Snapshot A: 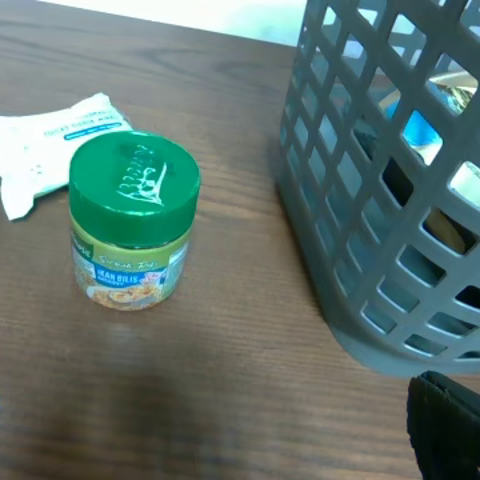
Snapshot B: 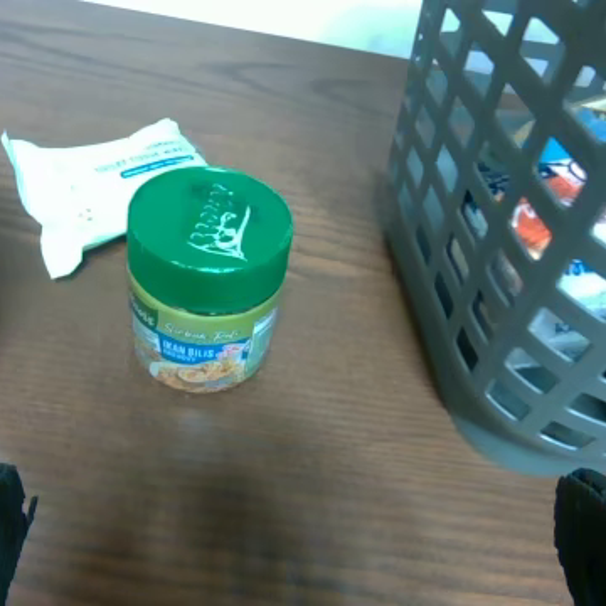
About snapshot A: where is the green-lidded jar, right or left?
Left

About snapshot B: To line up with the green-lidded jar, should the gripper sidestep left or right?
Left

